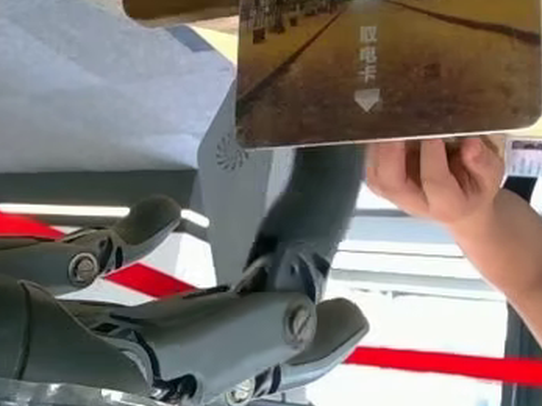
camera-to-surface at (x=466, y=369) distance: 4.6 feet.
more distant of the surface at (x=32, y=92) / the surface at (x=233, y=156): The surface at (x=32, y=92).
the surface at (x=230, y=175) depth value: 4.5 feet.
camera-to-surface at (x=380, y=238) distance: 11.6 feet.
